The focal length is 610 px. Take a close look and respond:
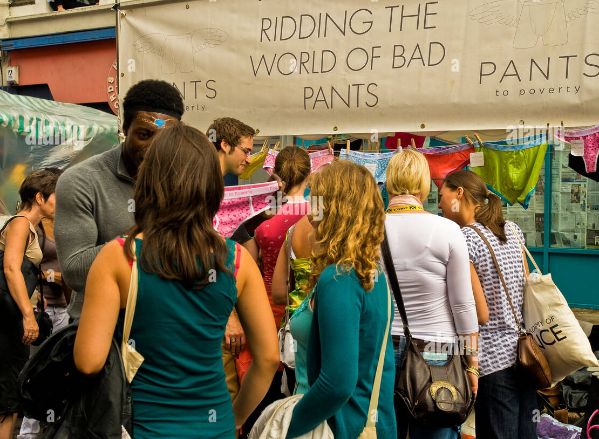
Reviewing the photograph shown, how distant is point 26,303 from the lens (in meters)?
4.25

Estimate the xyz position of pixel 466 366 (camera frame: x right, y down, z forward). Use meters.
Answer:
(0.81, 0.72, 2.98)

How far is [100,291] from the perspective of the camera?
5.58 feet

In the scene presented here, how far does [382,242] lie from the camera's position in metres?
2.88

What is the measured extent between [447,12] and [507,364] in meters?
2.70

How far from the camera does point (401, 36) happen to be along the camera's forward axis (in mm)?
4769

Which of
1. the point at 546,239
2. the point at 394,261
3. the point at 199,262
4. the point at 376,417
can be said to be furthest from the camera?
the point at 546,239

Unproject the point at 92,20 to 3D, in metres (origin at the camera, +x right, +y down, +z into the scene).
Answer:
(-3.83, -3.67, 11.36)

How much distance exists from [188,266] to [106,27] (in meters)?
10.6

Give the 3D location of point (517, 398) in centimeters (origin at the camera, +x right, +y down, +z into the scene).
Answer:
(119, 98, 334)

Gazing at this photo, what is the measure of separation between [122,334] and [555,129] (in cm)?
358

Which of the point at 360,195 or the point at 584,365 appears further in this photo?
the point at 584,365

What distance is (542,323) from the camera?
11.2 feet

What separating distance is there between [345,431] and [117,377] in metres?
0.84

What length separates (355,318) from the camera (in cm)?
205

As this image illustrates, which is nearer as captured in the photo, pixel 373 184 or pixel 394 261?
pixel 373 184

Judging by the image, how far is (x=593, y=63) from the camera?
4.18 meters

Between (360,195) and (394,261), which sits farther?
(394,261)

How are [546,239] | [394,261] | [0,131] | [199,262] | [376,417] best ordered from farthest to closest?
[546,239] → [0,131] → [394,261] → [376,417] → [199,262]

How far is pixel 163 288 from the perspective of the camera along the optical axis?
1.75 metres

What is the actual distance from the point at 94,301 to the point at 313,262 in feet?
2.87

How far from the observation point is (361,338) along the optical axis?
214 cm

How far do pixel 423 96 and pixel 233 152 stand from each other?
165cm
